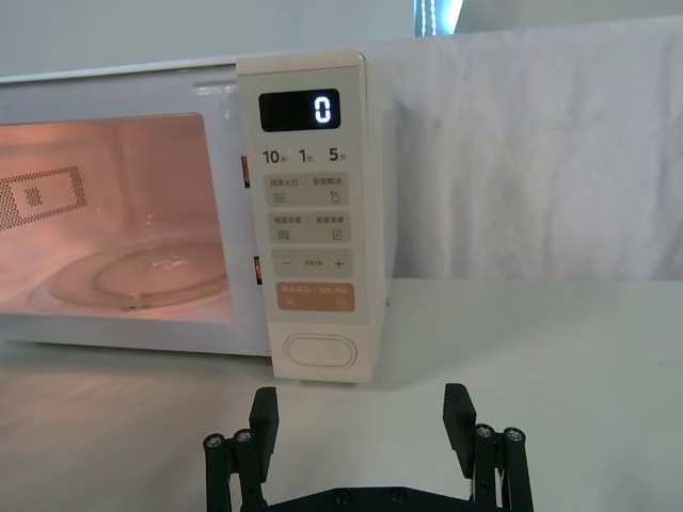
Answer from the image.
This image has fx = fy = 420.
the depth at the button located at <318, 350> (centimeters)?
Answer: 32.4 centimeters.
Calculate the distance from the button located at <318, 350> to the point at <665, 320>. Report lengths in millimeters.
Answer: 363 millimeters.
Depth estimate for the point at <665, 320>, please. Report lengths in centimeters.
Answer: 42.5 centimeters.
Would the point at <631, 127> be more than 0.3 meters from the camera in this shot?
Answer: Yes.
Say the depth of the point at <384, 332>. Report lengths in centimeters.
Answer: 42.9 centimeters.
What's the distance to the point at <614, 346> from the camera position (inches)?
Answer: 15.2 inches.
